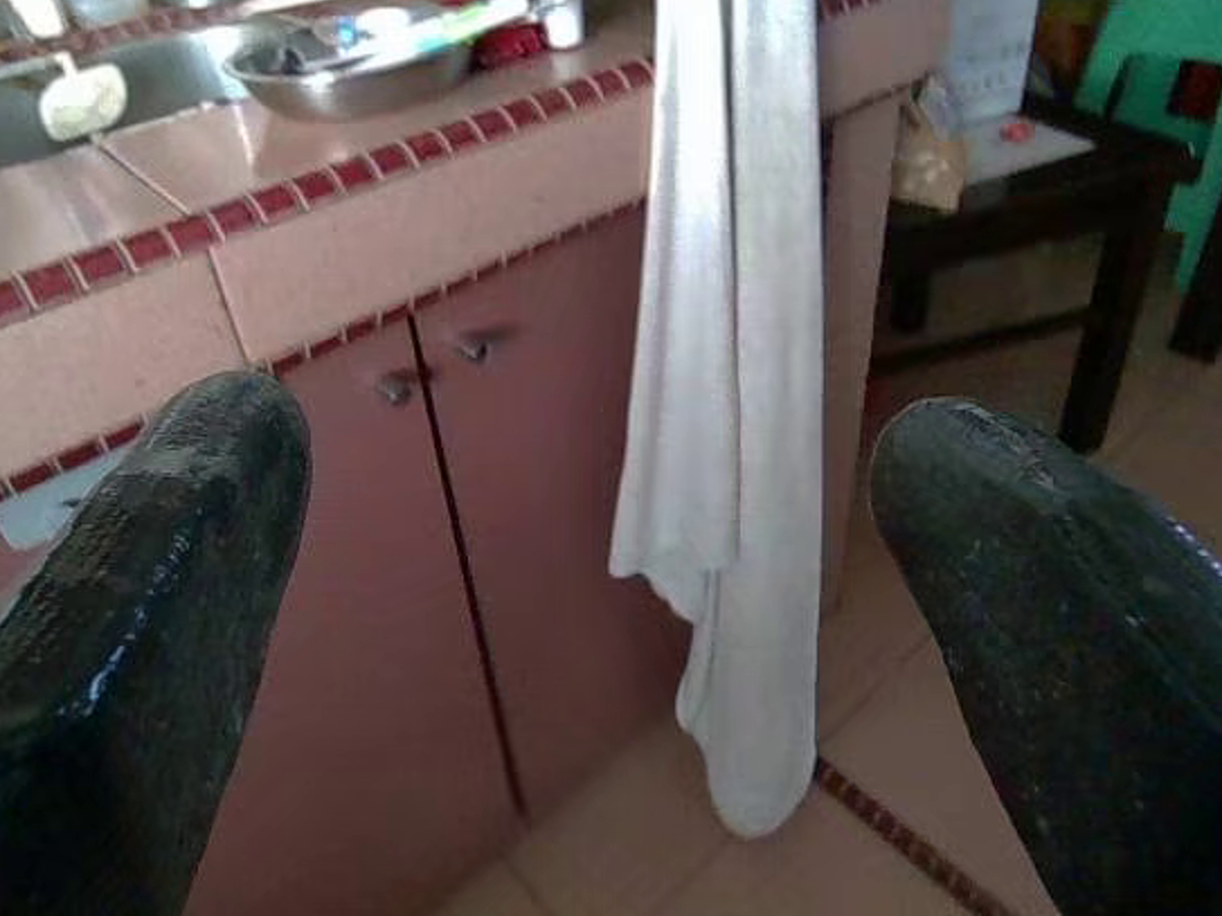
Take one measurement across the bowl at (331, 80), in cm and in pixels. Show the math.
Actual span ≈ 11.2 cm
Endpoints: (239, 80), (457, 82)
Span in pixels = √((457 − 239)² + (82 − 80)²) = 218 px
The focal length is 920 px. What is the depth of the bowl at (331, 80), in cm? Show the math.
Distance from the camera = focal length × actual span / span in pixels = 920 × 11.2 / 218 = 47.3 cm
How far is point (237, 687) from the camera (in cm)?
7.7
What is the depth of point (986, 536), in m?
0.079
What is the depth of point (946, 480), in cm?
8.7
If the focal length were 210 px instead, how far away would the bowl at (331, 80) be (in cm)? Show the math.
Distance from the camera = focal length × actual span / span in pixels = 210 × 11.2 / 218 = 10.8 cm
